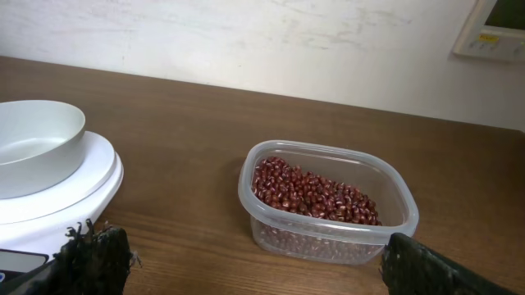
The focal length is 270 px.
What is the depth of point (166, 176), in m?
0.338
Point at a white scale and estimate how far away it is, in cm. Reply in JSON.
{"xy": [38, 214], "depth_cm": 23.6}
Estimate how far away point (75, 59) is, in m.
0.616
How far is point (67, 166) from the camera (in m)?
0.254
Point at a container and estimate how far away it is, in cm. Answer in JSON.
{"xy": [298, 236], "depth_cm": 23.0}
